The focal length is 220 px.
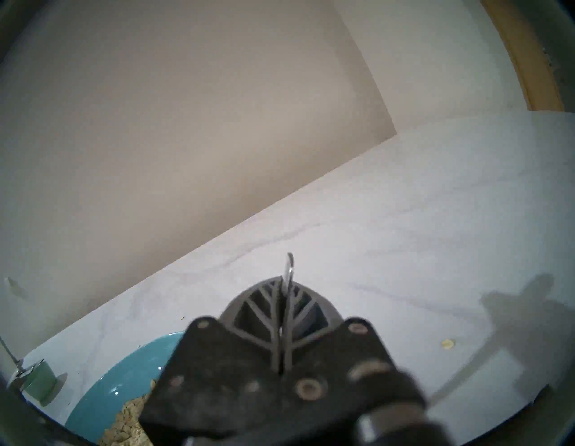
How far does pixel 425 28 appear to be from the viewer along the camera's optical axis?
0.499 metres

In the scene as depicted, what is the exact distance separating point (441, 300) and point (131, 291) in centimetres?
86.4

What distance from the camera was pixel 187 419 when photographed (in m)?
0.039

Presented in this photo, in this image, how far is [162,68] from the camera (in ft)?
2.336

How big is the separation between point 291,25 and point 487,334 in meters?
1.040

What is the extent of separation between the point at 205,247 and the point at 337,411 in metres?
0.720

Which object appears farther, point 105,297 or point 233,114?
point 105,297

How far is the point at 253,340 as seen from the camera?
7.0 centimetres

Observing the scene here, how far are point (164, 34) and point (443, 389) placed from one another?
1.119 metres

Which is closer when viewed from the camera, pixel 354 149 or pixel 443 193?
pixel 443 193

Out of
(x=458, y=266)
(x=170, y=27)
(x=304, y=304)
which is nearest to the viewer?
(x=304, y=304)

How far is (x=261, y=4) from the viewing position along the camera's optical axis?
0.698 metres

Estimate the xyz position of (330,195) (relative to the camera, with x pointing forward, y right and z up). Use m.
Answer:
(0.531, 0.113, 0.063)

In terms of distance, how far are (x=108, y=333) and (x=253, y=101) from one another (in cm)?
85.5

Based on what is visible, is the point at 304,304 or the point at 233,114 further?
the point at 233,114

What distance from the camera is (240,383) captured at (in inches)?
1.99

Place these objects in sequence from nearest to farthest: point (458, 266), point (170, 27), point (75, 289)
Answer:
point (458, 266) → point (170, 27) → point (75, 289)

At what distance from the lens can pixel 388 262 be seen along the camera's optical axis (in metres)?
0.217

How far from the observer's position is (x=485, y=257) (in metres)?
0.155

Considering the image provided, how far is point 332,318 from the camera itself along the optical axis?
8.3 cm

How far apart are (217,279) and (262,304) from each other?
1.123 ft

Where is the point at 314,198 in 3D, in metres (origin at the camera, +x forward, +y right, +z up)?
(0.570, 0.080, 0.060)

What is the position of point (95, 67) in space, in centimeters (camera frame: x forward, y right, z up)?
(65.6, -74.2, 60.3)
